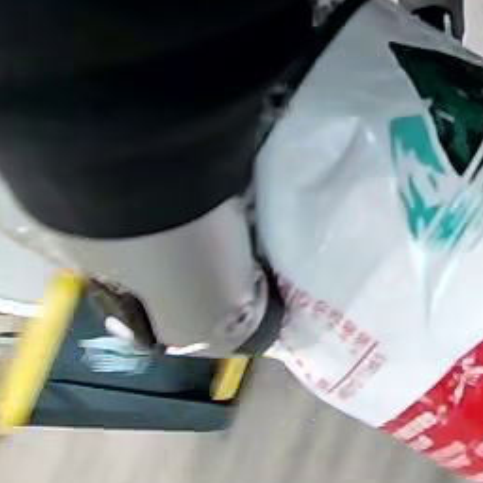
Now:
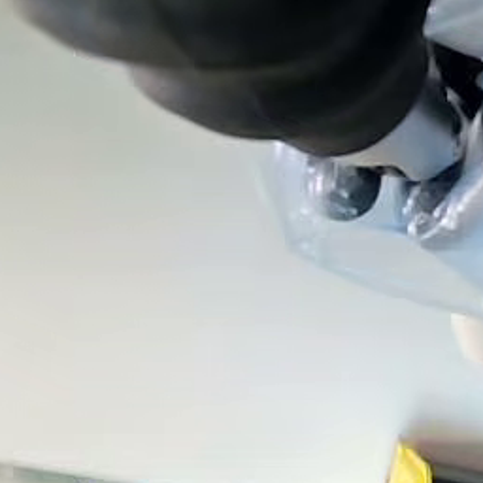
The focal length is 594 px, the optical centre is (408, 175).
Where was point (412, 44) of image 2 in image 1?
on the gripper
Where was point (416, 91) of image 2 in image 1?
on the gripper
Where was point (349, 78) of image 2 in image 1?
on the gripper
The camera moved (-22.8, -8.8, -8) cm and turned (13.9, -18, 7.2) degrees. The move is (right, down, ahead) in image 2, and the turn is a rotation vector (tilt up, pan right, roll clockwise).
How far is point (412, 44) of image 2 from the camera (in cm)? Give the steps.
In image 1: it moves with the camera, so can't triangulate
Estimated depth: about 6.9 cm
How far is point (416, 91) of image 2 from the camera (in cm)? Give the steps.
In image 1: it moves with the camera, so can't triangulate
Estimated depth: about 7.8 cm
